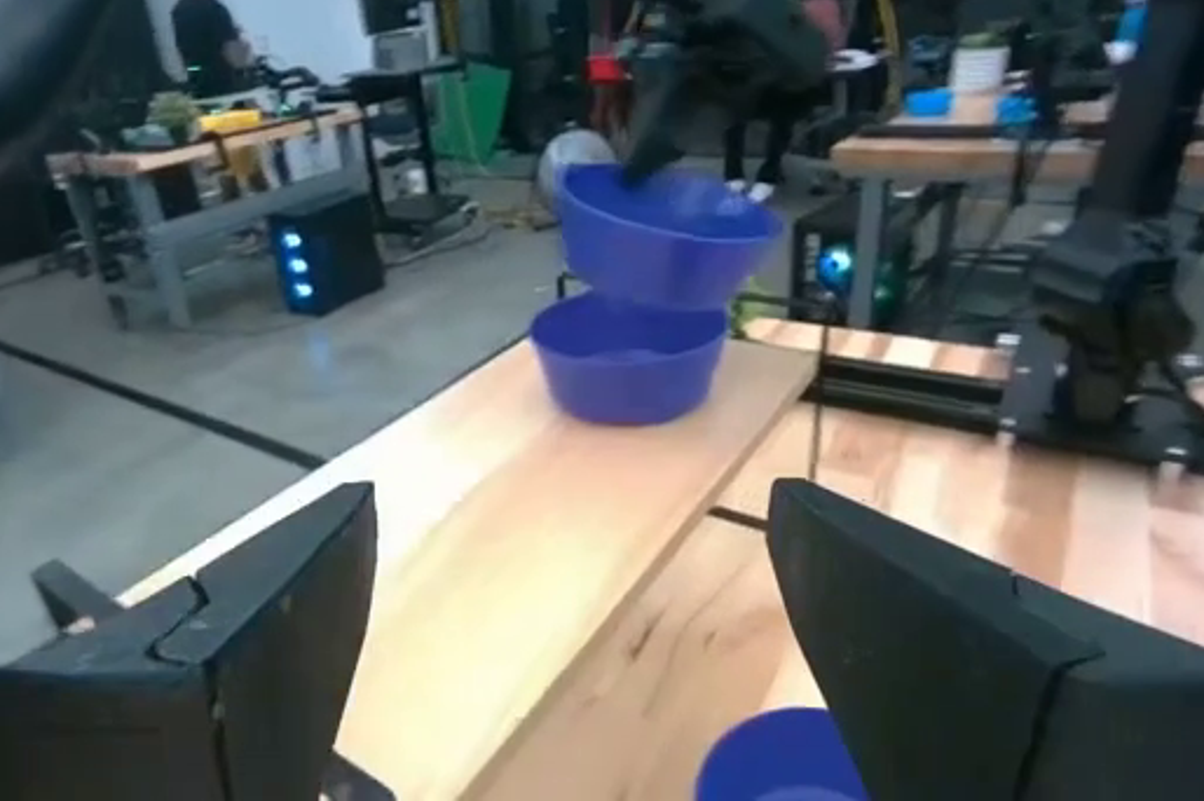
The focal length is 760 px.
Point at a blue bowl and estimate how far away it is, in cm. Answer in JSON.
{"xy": [586, 340], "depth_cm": 49.7}
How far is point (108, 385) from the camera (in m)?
3.189
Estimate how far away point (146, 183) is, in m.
3.327
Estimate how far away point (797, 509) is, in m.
0.099
